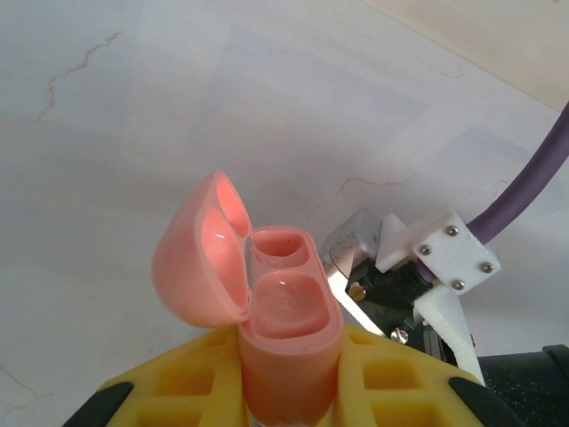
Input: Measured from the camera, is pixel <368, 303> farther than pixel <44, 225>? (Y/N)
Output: N
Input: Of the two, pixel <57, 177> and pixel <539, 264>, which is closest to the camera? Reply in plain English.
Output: Pixel <57, 177>, I think.
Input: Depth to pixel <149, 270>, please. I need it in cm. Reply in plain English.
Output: About 19 centimeters from the camera.
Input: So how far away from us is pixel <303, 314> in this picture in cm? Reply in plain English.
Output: Somewhere near 7 centimeters.
